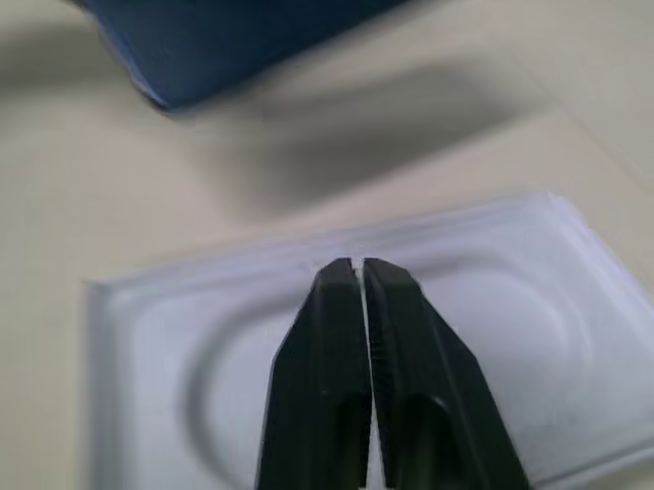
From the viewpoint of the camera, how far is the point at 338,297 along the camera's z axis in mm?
76

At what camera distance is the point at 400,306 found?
7.3 cm

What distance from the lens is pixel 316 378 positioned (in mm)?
61

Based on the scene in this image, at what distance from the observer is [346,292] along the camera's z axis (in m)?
0.08

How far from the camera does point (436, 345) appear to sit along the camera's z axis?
0.07 meters

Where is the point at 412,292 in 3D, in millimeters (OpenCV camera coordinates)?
(17, 9, 77)

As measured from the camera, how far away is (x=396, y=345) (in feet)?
0.21

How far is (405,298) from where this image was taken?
7.5 cm

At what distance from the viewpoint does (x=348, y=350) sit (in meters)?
0.07

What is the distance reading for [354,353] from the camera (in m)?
0.07
